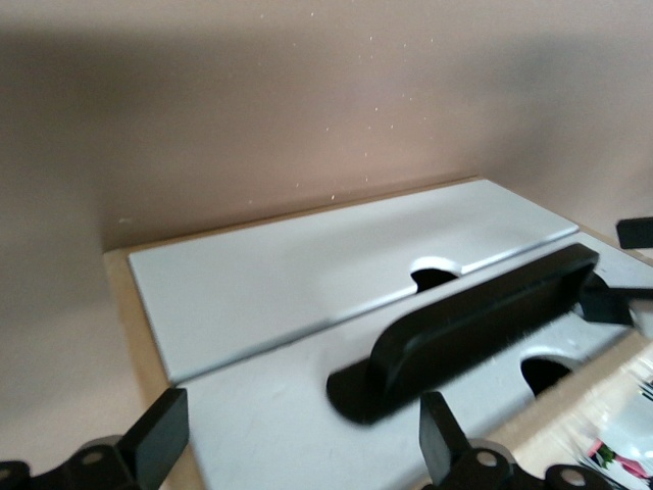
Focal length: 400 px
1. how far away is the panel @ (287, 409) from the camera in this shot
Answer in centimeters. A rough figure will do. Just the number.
17
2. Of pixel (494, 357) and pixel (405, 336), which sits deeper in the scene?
pixel (494, 357)
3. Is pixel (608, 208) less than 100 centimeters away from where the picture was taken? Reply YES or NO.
YES
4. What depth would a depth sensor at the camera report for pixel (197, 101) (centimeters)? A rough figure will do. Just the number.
23
